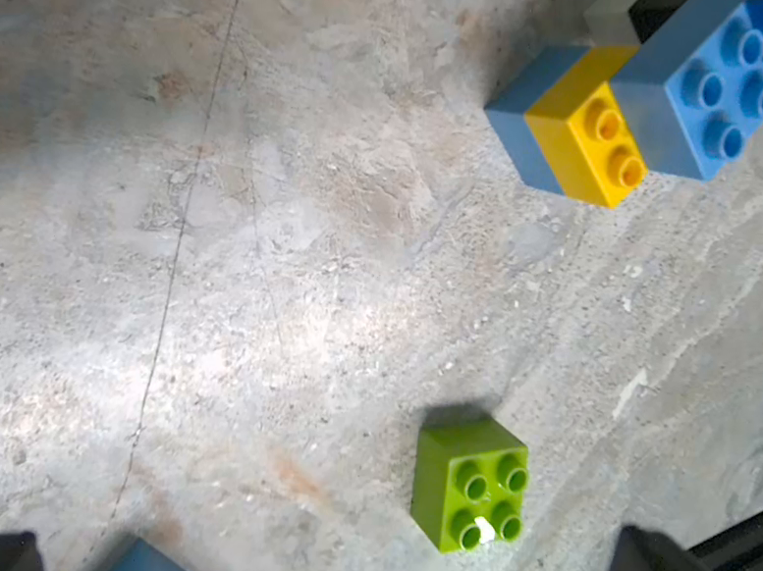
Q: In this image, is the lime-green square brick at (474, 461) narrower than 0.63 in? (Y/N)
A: N
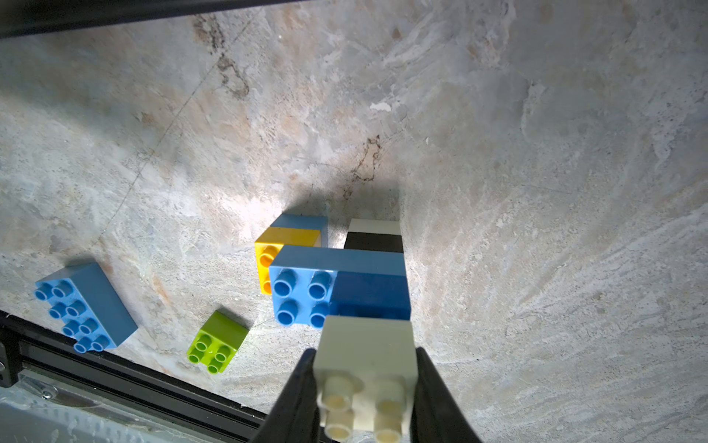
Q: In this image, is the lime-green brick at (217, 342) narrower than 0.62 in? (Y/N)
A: N
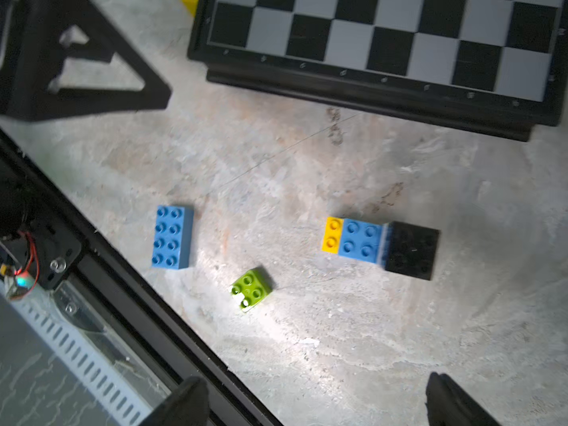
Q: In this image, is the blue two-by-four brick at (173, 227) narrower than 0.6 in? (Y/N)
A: N
